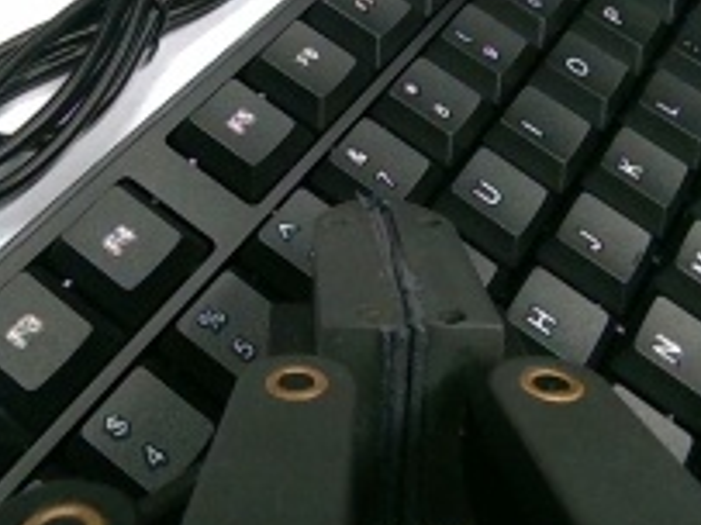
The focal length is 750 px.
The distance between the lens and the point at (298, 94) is 13.1 cm.
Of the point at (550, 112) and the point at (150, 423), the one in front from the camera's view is the point at (150, 423).
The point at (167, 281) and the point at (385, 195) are 3.8 cm apart.
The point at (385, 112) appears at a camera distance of 13.4 cm.
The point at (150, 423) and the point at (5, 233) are 5.3 cm apart.
